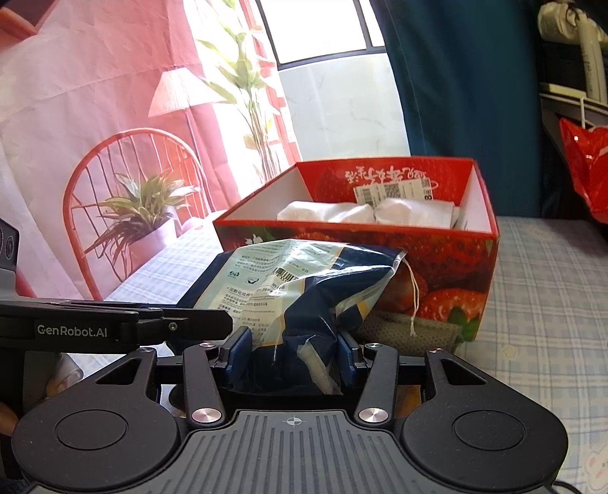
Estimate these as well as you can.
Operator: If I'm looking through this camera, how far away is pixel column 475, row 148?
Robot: That's 0.408 metres.
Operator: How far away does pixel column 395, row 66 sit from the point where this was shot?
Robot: Somewhere near 0.393 metres.
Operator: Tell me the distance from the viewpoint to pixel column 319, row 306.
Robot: Depth: 0.134 metres.
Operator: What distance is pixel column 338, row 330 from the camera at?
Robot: I'd say 0.130 metres.
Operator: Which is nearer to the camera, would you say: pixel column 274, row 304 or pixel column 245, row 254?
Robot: Looks like pixel column 274, row 304.
